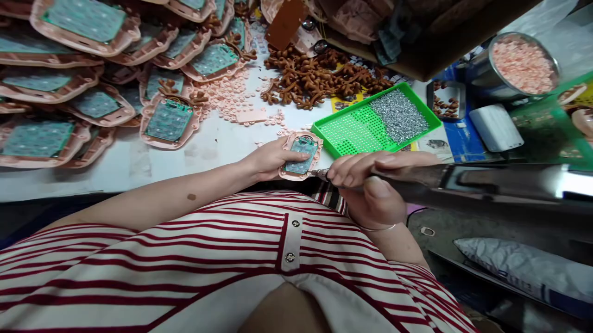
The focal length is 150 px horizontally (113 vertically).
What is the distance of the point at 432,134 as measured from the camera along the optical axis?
14.08 inches

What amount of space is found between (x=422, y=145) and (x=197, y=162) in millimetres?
480

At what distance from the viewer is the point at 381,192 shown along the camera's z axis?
100 mm

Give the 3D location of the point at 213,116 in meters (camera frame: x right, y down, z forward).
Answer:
(-0.165, -0.126, 0.285)

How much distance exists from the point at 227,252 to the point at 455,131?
21.75 inches

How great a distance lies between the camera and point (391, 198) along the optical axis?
0.10 meters

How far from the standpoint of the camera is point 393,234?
20.7cm

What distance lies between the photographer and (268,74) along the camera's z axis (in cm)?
31.2

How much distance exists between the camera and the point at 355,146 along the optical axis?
12.05 inches

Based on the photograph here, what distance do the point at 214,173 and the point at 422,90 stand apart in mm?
515

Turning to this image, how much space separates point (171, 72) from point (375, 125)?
1.307 feet

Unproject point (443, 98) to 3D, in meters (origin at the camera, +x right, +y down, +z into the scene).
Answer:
(0.350, -0.221, 0.368)

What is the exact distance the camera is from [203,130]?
11.10 inches

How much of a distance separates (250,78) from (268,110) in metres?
0.10

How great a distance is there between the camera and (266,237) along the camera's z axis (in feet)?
0.56

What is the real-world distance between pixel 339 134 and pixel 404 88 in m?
0.19

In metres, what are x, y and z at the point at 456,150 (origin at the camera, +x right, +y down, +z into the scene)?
(0.377, -0.052, 0.362)

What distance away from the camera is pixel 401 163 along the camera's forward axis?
98mm
